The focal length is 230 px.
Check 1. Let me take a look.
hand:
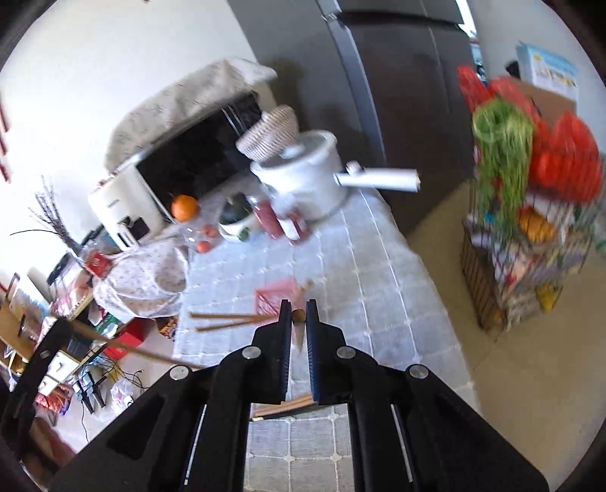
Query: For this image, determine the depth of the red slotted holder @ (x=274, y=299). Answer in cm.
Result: It's roughly 41.4 centimetres from the lens.
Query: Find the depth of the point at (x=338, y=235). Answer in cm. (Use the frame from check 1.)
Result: Its depth is about 57.0 centimetres.
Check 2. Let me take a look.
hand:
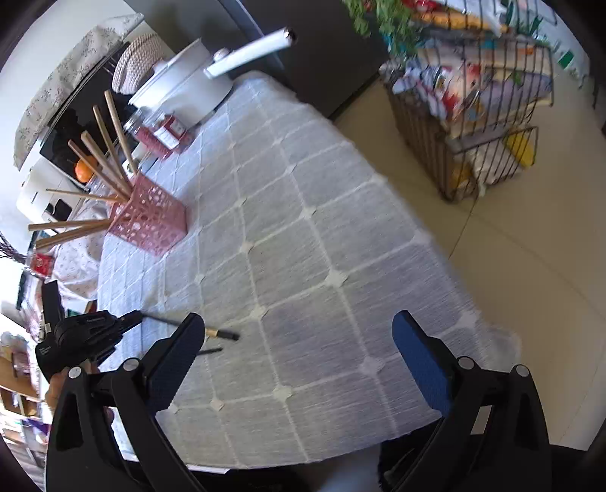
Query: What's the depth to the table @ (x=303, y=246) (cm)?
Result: The camera is 20.5 centimetres from the table @ (x=303, y=246).
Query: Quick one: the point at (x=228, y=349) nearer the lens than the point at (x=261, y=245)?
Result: yes
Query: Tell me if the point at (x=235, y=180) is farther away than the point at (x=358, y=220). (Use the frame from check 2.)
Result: yes
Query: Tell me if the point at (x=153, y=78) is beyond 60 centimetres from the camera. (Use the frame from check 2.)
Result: no
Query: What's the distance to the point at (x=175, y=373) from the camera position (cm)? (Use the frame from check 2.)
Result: Depth: 7.3 centimetres.
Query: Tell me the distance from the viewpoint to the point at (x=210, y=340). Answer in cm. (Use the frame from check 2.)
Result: I'd say 20.8 centimetres.
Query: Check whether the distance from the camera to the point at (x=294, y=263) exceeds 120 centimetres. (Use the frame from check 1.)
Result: no
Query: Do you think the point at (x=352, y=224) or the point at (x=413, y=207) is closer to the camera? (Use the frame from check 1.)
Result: Should be the point at (x=352, y=224).
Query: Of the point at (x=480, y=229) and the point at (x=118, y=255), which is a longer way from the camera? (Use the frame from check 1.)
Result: The point at (x=118, y=255) is deeper.
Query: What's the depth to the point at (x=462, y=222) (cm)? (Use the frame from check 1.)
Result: About 56.4 centimetres from the camera.
